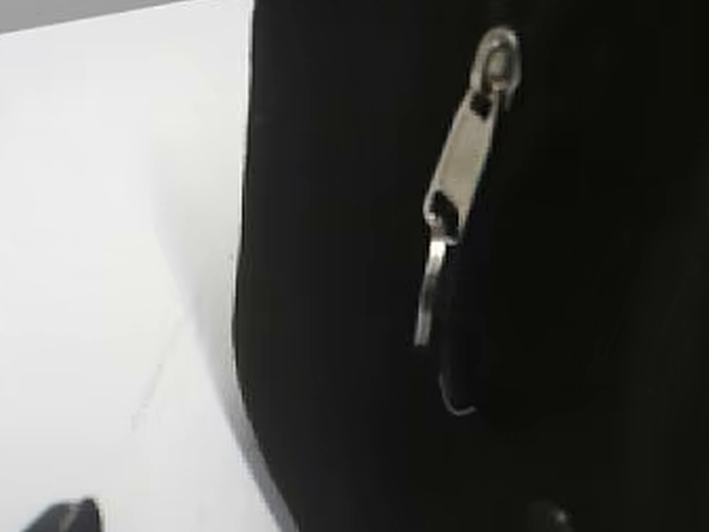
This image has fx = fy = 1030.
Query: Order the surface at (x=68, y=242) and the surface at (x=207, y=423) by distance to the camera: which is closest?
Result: Between the surface at (x=68, y=242) and the surface at (x=207, y=423), the one that comes first in depth is the surface at (x=207, y=423).
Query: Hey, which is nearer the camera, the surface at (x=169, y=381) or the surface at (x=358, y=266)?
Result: Looking at the surface at (x=169, y=381) and the surface at (x=358, y=266), the camera sits closer to the surface at (x=358, y=266).
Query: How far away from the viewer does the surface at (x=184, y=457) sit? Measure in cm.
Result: The surface at (x=184, y=457) is at a depth of 26.6 cm.
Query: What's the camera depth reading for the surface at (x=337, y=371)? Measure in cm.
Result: The picture puts the surface at (x=337, y=371) at a depth of 20.7 cm.
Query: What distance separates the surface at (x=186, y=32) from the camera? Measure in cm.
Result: Measured from the camera, the surface at (x=186, y=32) is 46.8 cm away.
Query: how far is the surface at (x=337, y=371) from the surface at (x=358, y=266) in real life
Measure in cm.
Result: The estimated distance from the surface at (x=337, y=371) to the surface at (x=358, y=266) is 2.6 cm.
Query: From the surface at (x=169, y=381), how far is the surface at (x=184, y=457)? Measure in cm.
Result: In the real scene, the surface at (x=169, y=381) and the surface at (x=184, y=457) are separated by 3.0 cm, point to point.
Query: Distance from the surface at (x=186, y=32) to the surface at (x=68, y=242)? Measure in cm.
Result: The surface at (x=68, y=242) and the surface at (x=186, y=32) sit about 16.2 cm from each other.
